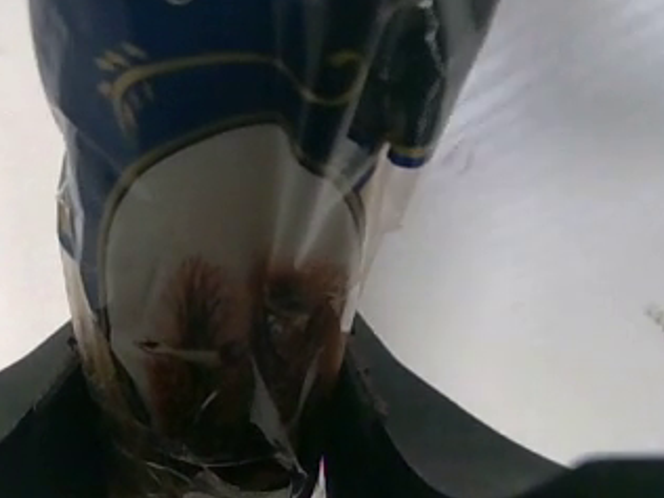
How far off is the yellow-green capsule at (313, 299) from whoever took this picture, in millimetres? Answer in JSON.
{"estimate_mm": null}

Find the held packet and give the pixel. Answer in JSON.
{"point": [238, 116]}

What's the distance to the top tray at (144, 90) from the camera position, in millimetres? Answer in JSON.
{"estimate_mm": null}

